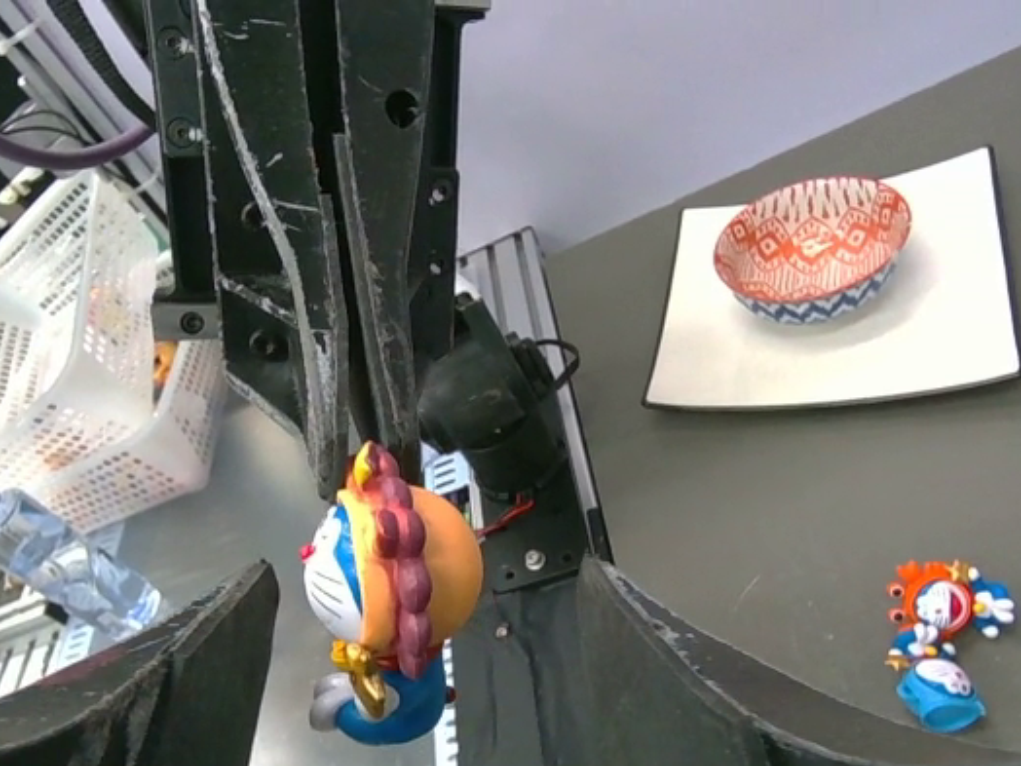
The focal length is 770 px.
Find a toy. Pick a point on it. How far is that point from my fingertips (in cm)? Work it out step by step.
Where the fingertips would meet: at (426, 578), depth ≈ 14.9 cm
Toy: at (392, 556), depth ≈ 10.9 cm
Forward = object depth − fingertip depth = 10.9 − 14.9 = -4.0 cm
Right of the fingertips ≈ -0.4 cm
Down from the fingertips ≈ -0.8 cm
Distance = √(forward² + right² + down²) = √((-4.0)² + (-0.4)² + (-0.8)²) = 4.1 cm
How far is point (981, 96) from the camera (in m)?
0.58
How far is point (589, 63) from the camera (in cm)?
64.3
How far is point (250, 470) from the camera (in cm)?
72.6
